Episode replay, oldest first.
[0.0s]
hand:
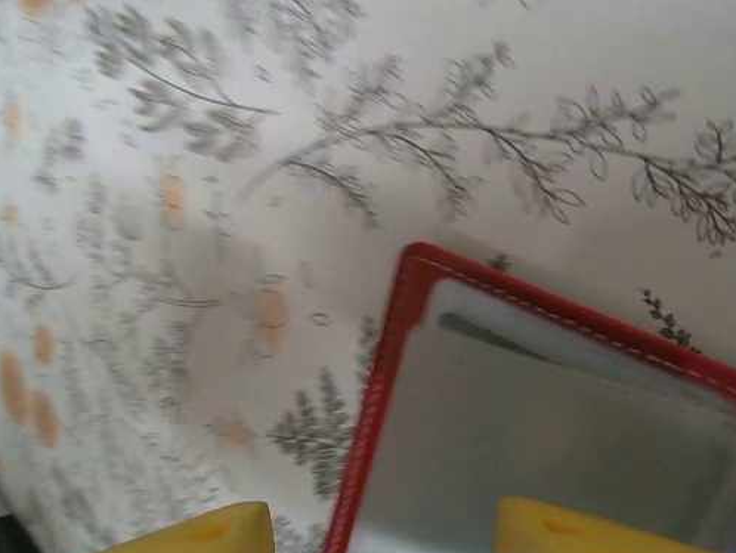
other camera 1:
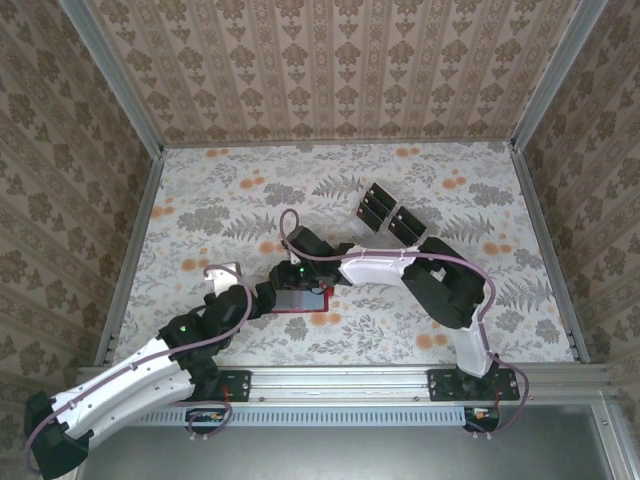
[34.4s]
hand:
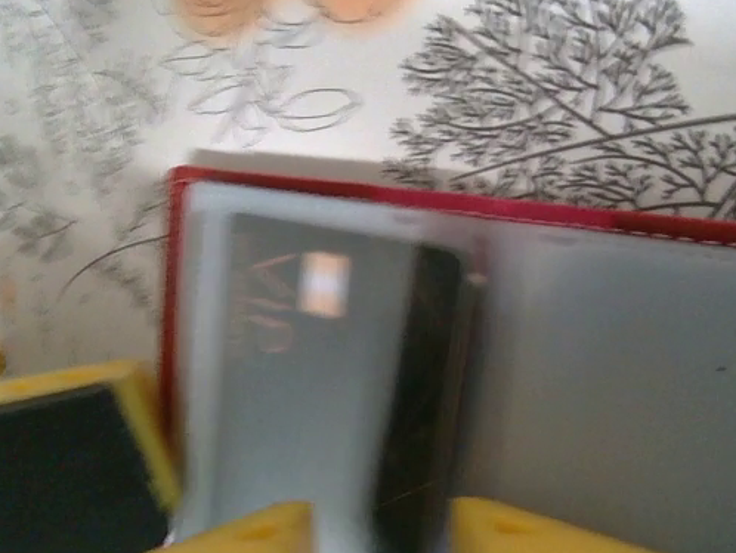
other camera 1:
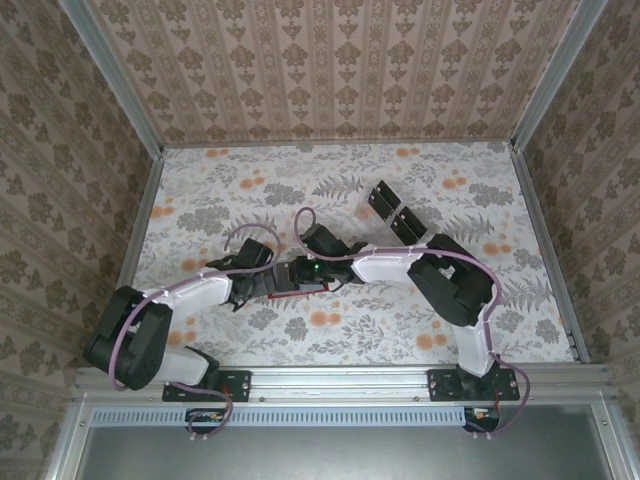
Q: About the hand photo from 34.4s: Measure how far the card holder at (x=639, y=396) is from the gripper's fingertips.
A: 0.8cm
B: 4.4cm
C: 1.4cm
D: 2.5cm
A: B
